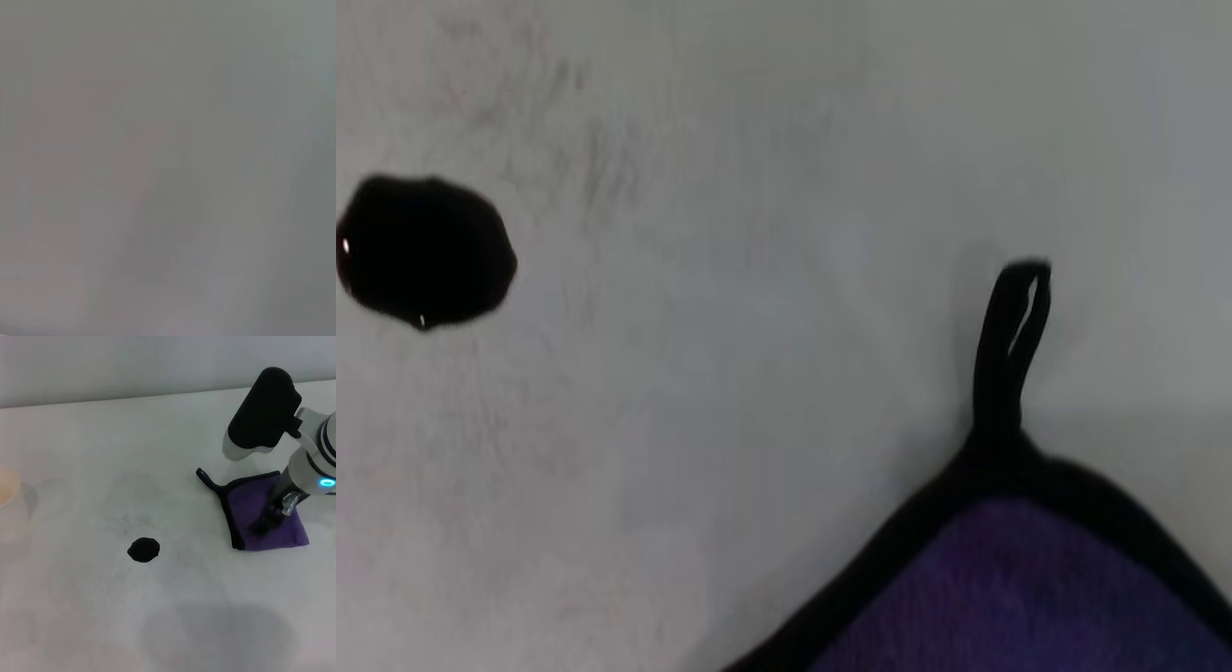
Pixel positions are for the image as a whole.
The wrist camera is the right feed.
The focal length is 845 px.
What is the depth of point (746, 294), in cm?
22.1
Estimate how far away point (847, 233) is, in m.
0.230
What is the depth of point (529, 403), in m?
0.205
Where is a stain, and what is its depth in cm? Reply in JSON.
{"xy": [426, 269], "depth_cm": 20.9}
